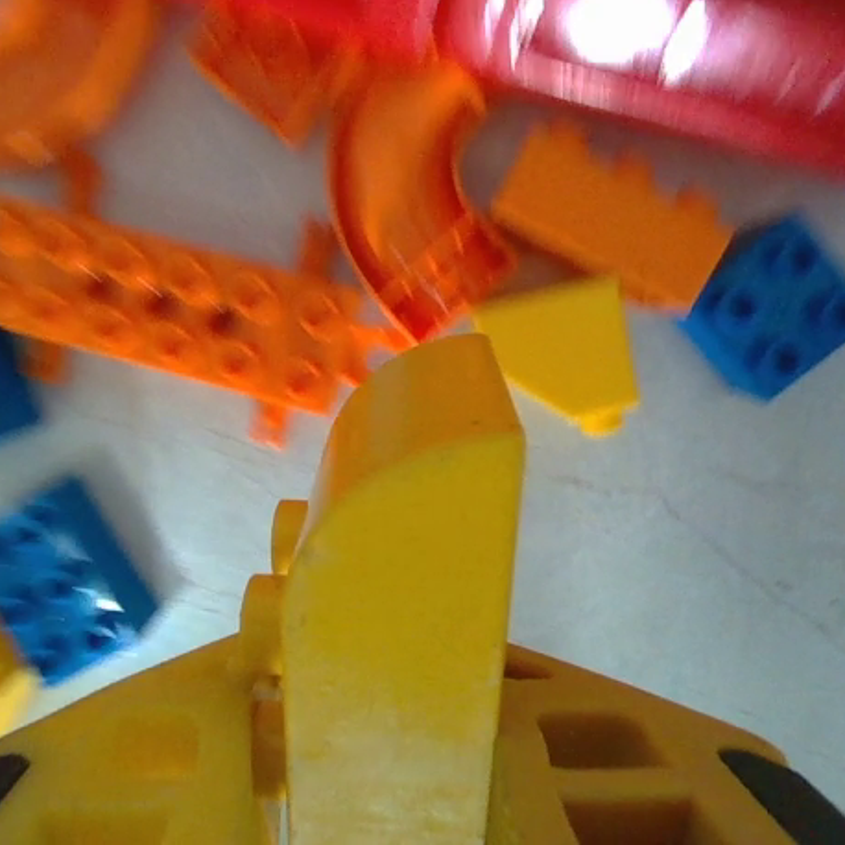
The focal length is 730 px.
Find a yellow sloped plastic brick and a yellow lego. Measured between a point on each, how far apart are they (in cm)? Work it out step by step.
Yellow sloped plastic brick: pixel (397, 585), depth ≈ 5.8 cm
Yellow lego: pixel (558, 336), depth ≈ 15.8 cm
Offset across the image ≈ 5.0 cm
Depth offset = 15.8 - 5.8 = 10.0 cm
Total distance = √(offset across the image² + depth offset²) = √(5.0² + 10.0²) = 11.2 cm
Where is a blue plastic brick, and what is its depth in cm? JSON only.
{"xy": [779, 309], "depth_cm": 16.4}
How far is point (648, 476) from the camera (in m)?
0.192
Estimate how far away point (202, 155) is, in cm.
18.8
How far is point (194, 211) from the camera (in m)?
0.191
